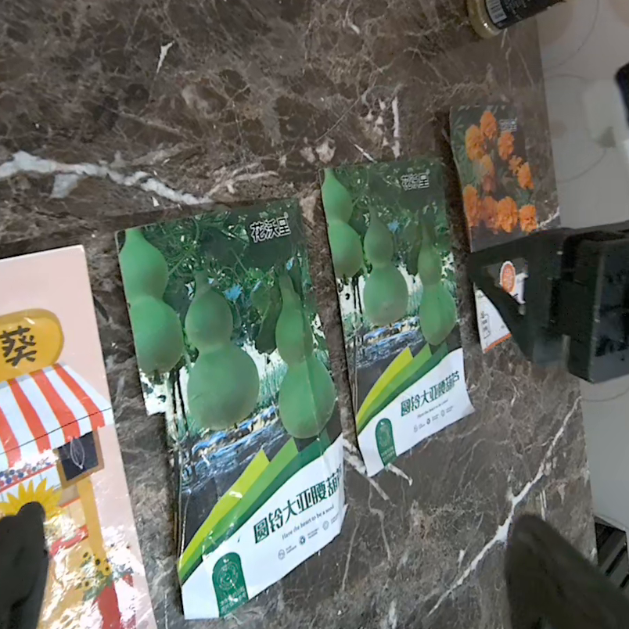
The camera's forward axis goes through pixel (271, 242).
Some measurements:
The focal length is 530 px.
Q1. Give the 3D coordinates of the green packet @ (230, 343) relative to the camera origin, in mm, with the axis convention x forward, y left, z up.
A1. 257, 18, -44

